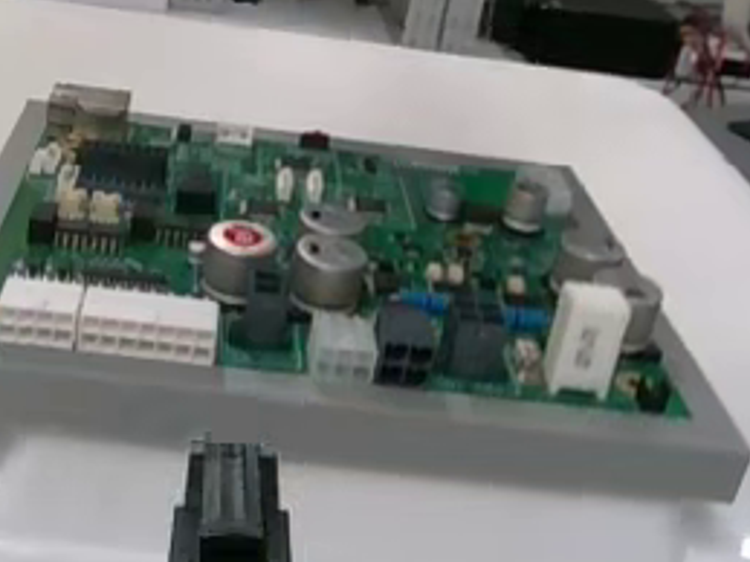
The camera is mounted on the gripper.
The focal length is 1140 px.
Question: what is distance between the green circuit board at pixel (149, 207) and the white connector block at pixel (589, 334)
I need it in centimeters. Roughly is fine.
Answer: about 13 cm

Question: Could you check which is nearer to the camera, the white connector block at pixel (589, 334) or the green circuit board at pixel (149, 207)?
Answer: the white connector block

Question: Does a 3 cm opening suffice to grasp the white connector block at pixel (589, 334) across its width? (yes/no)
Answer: yes

